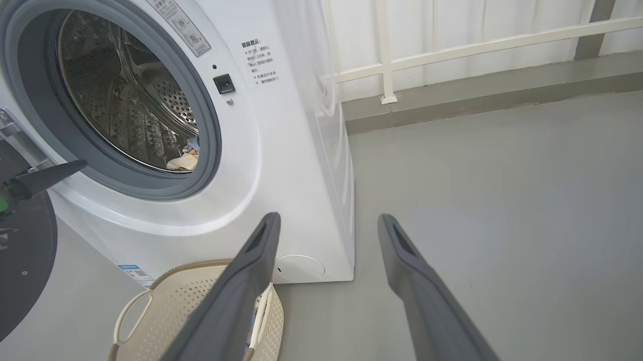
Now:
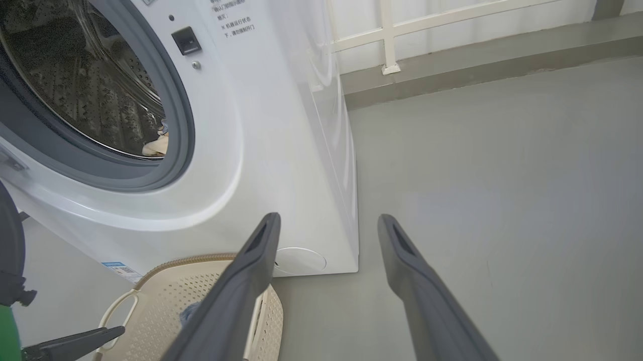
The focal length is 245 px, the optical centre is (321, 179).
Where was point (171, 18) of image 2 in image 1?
[214, 67]
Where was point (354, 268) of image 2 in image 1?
[350, 277]
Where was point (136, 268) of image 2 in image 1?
[149, 272]
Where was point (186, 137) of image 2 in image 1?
[213, 157]
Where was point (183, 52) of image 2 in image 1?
[220, 92]
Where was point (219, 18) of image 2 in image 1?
[252, 71]
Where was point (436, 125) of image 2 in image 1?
[429, 151]
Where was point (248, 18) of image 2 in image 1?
[274, 72]
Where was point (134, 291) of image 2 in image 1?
[150, 290]
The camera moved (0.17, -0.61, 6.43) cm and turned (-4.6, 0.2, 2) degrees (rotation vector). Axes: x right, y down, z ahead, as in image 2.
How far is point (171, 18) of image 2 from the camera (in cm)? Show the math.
Same point in image 1: (214, 67)
Lens distortion: too large to triangulate
Depth by eye ≈ 22.0 cm
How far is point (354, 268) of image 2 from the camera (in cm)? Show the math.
Same point in image 1: (350, 277)
Lens distortion: small
Corrected for the turn = (350, 277) rotated by (4.6, -0.2, -2) degrees = (351, 254)
Shift in y = 254 - 268 = -14 px
Pixels from centre = 254 - 179 = 75 px
Depth = (focal length × move down - pixels from centre × move ahead) / shift = (245 × (-0.61) - 75 × 6.43) / (-14) = (-149.45 - 482.25) / (-14) = -631.7 / (-14) = 45.1 cm
